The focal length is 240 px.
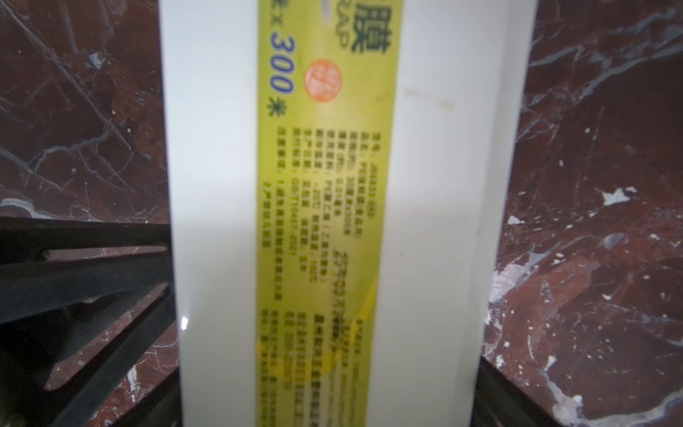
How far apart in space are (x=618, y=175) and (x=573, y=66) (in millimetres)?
60

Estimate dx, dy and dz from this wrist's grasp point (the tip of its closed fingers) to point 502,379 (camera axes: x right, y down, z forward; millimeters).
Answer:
(50, -4, -23)

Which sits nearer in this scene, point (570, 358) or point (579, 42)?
point (579, 42)

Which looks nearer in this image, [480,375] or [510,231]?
[480,375]

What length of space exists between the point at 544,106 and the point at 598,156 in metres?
0.038

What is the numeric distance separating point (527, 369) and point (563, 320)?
0.122ft

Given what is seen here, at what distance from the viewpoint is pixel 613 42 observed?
0.120 meters

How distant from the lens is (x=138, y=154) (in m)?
0.176

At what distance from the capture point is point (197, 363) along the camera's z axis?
2.36 inches

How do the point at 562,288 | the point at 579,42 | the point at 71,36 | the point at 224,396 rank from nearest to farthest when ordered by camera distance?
the point at 224,396 < the point at 579,42 < the point at 562,288 < the point at 71,36

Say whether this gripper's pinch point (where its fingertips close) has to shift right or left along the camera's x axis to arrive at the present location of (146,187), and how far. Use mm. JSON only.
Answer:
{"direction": "left", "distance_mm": 142}

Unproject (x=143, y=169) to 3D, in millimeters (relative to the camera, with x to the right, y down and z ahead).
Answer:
(-141, -31, 177)

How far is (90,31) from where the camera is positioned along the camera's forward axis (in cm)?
16.6

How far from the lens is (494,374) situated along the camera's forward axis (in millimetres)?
69

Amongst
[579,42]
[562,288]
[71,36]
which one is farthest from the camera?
[71,36]

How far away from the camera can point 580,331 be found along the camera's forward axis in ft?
0.478

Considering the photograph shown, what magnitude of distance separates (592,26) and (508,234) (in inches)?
4.11

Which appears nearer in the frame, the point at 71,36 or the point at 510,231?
the point at 510,231

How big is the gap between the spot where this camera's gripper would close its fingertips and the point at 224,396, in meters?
0.045

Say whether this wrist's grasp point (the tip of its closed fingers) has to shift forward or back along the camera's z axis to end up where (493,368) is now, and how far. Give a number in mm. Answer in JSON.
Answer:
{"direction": "back", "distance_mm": 23}

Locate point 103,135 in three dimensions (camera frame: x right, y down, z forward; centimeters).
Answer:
(-17.2, -5.5, 17.8)

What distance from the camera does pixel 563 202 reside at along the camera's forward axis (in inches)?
5.32

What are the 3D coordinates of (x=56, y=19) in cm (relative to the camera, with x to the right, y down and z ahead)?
(-19.6, -12.8, 16.8)

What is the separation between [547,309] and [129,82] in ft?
1.012

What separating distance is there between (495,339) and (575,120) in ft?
0.418

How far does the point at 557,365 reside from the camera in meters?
0.151

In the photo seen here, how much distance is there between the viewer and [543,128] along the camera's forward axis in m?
0.130
